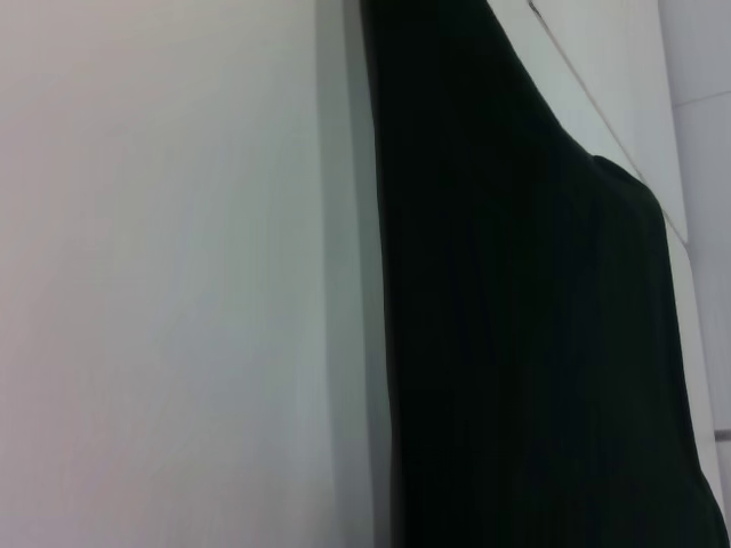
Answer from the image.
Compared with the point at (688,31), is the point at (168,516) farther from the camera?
No.

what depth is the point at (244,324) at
16.1 centimetres.

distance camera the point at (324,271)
19.1 centimetres.

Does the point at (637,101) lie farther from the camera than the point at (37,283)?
Yes.

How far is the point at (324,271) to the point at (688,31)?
82.3 centimetres.

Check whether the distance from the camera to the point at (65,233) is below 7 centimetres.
No.

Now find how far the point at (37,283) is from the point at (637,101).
62.2 centimetres.

